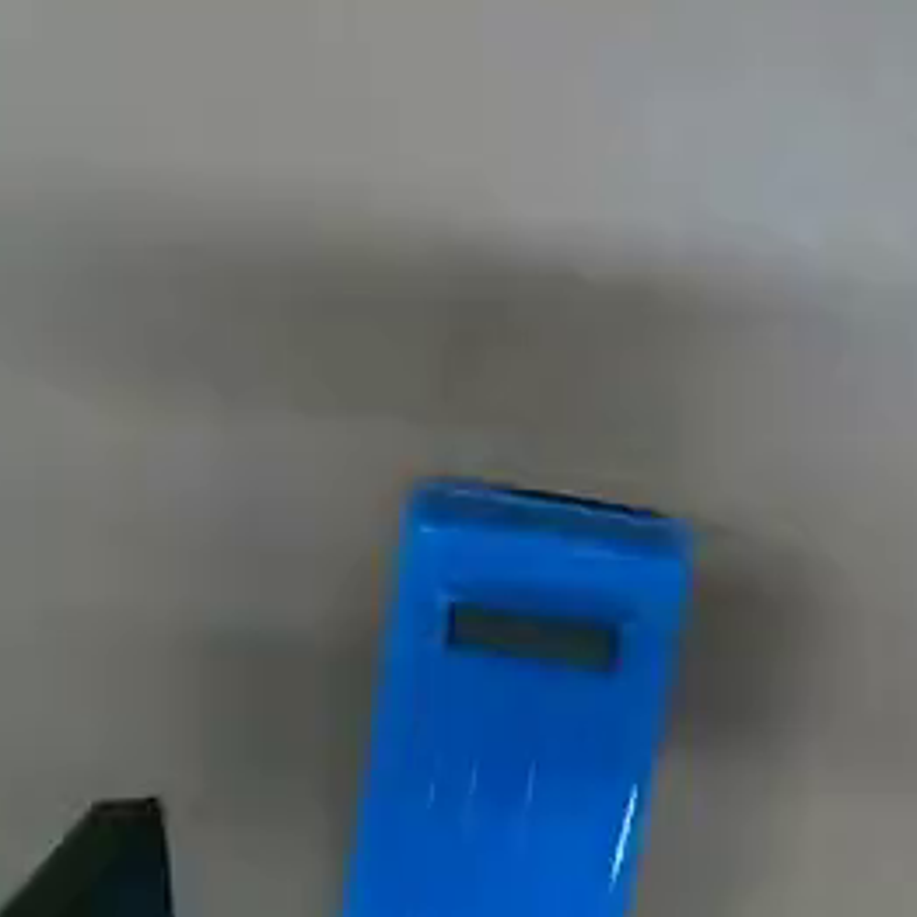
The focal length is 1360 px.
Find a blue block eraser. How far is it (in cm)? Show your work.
Position in the image: (537, 603)
Edges: (366, 776), (642, 819)
Size in the image = √((642 − 366)² + (819 − 776)²) = 279 px
True size ≈ 4.9 cm
Depth = focal length × true size ÷ size in the image = 1360 × 4.9 ÷ 279 = 23.9 cm
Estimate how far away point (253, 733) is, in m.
0.27
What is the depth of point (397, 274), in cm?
26.7
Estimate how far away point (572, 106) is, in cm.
26.4
